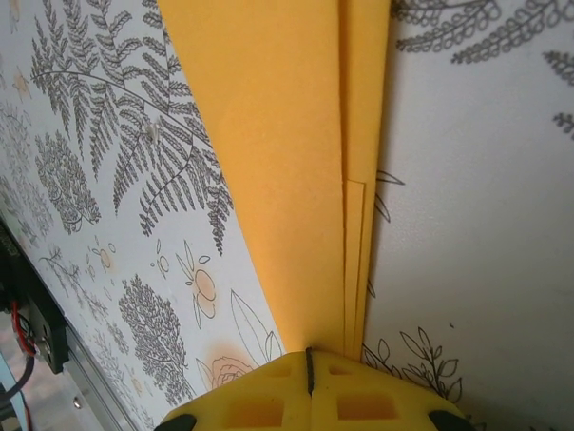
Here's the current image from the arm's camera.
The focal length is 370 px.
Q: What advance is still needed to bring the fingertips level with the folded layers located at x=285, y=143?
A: 0.5 cm
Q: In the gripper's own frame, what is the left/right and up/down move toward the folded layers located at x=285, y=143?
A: left 0.5 cm, then up 5.6 cm
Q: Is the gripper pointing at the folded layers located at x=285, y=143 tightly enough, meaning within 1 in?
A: no
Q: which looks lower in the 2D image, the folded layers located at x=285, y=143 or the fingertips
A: the fingertips
